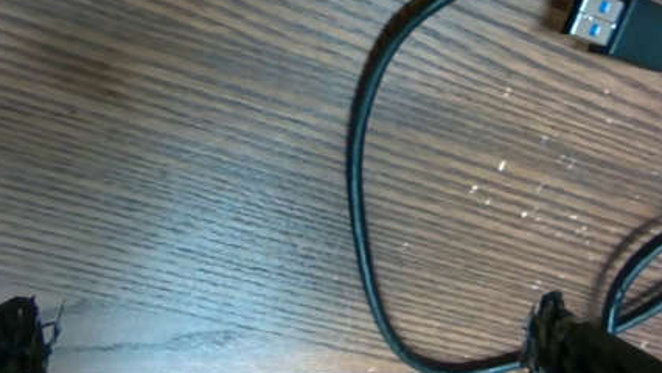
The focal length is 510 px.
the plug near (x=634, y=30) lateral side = right
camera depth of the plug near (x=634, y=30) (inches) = 5.0
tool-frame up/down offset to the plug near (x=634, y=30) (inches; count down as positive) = -1.7
